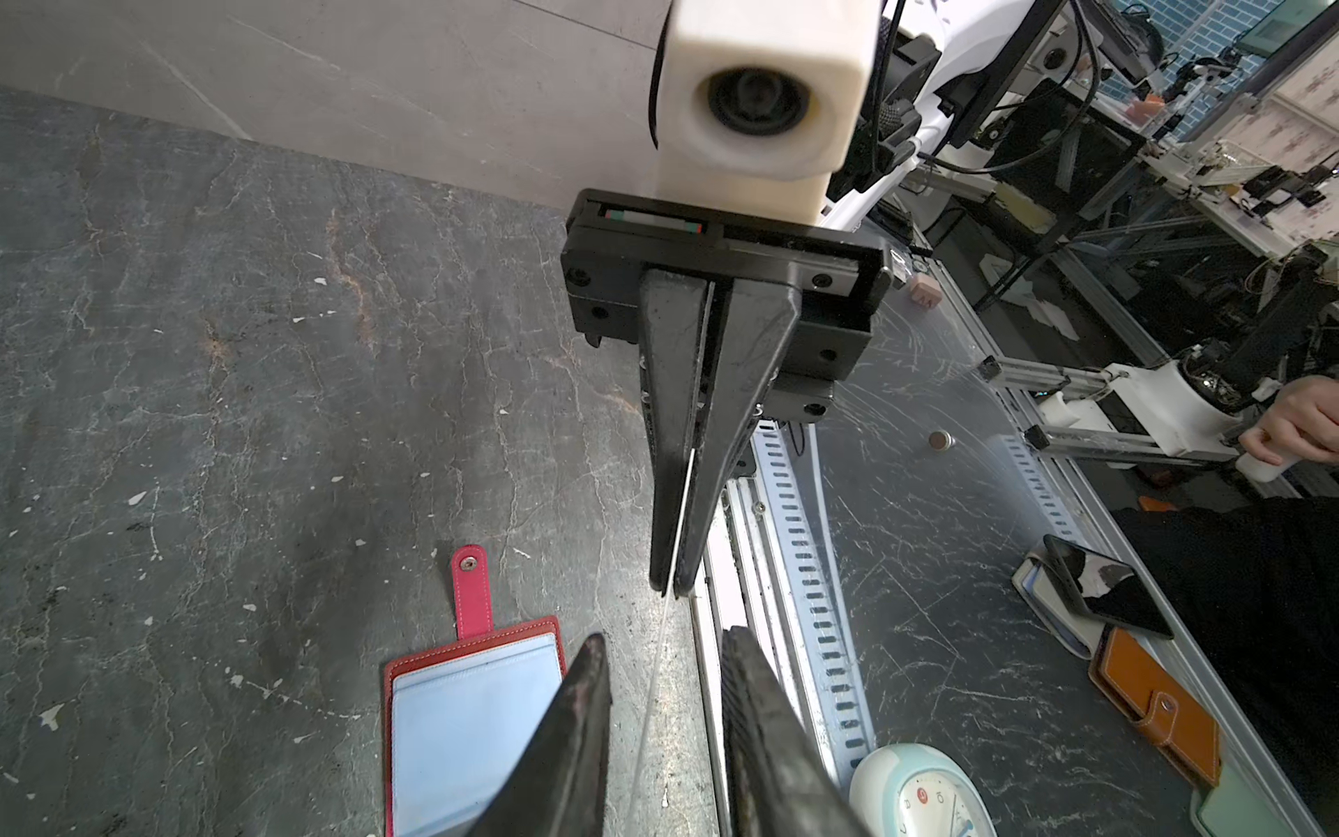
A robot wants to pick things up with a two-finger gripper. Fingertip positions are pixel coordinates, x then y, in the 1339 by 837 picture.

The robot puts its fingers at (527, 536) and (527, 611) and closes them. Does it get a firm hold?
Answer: No

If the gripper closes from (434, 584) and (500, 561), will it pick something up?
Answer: Yes

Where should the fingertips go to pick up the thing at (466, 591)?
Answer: [[437, 597], [504, 582]]

